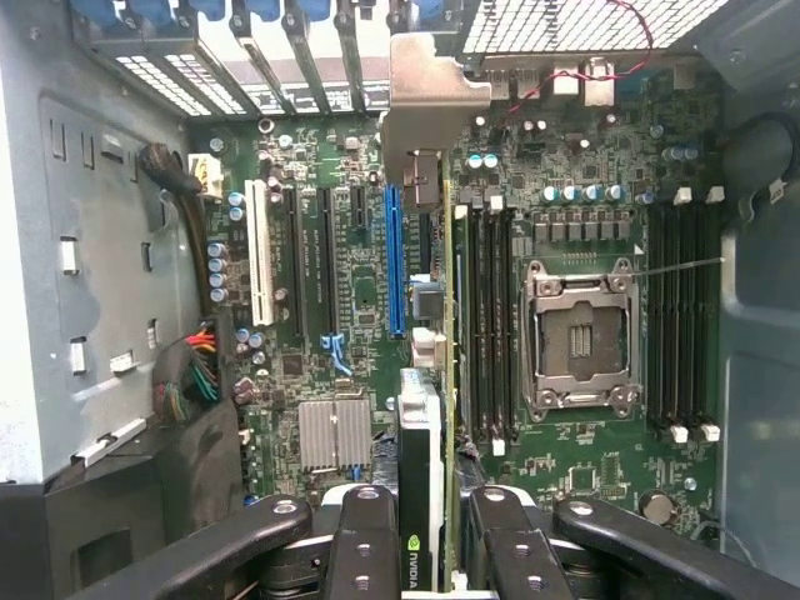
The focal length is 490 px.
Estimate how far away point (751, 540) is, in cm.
29.4
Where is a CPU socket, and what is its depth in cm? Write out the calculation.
Pixel: (579, 325)
Edges: (577, 275), (581, 406)
Size in pixels = √((581 − 577)² + (406 − 275)²) = 131 px
Physical size ≈ 8.3 cm
Depth = focal length × physical size ÷ size in pixels = 490 × 8.3 ÷ 131 = 31.0 cm
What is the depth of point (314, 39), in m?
0.198
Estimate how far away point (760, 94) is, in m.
0.263
